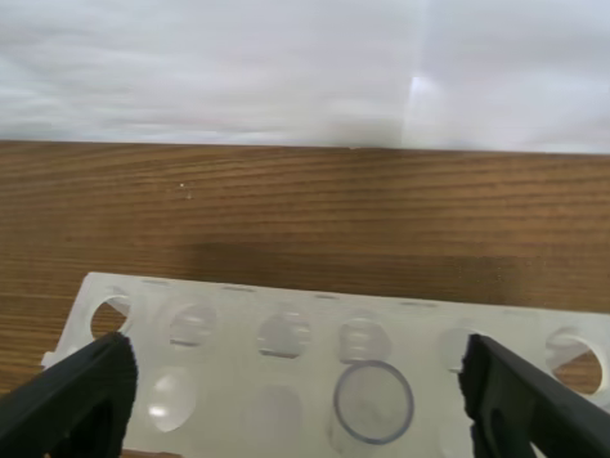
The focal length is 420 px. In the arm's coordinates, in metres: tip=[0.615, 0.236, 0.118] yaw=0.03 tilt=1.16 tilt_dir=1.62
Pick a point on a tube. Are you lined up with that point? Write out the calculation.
Tube: at (373, 402)
Where the gripper would land if lowered vertically: (314, 390)
Offset right in the picture ≈ 0.018 m
Offset up in the picture ≈ -0.003 m
Picture right, in the arm's axes = (cos(yaw), sin(yaw)) = (cos(0.03), sin(0.03)) = (1.000, 0.030)
Picture up, in the arm's axes = (-sin(yaw), cos(yaw)) = (-0.030, 1.000)
Move = offset right * picture right + offset up * picture up = 0.018 * (1.000, 0.030) + (-0.003) * (-0.030, 1.000) = (0.018, -0.002) m
Goal = tip + move = (0.615, 0.236) + (0.018, -0.002) = (0.633, 0.234) m
Distance to move = sqrt(0.018^2 + (-0.002)^2) = 0.018 m
Lined up (within 0.02 m)? 0.018 < 0.02, so yes
